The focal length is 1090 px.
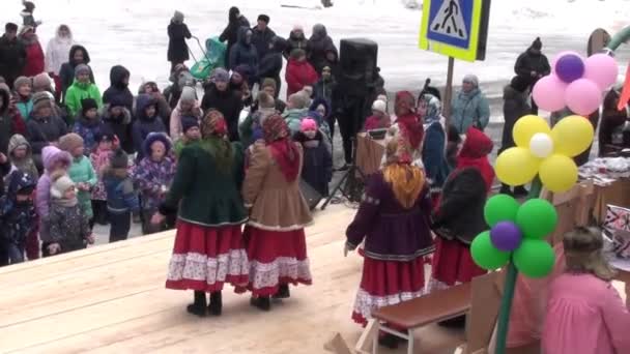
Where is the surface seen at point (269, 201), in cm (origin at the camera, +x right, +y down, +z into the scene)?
(-34, 18, 824)

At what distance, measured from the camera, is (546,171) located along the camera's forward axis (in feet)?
19.8

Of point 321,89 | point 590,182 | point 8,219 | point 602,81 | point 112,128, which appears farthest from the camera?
point 321,89

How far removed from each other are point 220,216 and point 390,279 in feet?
4.44

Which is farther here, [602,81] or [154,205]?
[154,205]

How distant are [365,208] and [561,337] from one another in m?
1.73

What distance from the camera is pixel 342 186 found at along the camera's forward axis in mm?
12320

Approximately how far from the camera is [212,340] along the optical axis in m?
8.05

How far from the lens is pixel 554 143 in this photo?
6086mm

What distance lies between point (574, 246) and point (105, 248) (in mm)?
5008

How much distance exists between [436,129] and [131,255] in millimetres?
2960

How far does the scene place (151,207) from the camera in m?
10.6

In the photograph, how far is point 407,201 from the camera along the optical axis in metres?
7.50

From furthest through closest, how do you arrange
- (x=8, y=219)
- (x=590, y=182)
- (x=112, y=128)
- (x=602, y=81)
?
1. (x=112, y=128)
2. (x=8, y=219)
3. (x=590, y=182)
4. (x=602, y=81)

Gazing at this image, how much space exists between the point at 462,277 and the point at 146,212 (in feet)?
12.4

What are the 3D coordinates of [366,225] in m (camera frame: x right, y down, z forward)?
(0.35, 0.33, 7.49)

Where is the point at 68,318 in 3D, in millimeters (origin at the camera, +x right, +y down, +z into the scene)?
(-1909, 1097, 8445)

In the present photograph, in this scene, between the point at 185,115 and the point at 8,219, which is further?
the point at 185,115

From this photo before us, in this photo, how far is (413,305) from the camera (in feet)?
24.8

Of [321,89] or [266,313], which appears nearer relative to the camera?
[266,313]

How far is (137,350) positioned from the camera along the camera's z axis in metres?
7.86

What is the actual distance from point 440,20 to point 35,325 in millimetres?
3813

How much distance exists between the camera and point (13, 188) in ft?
30.9
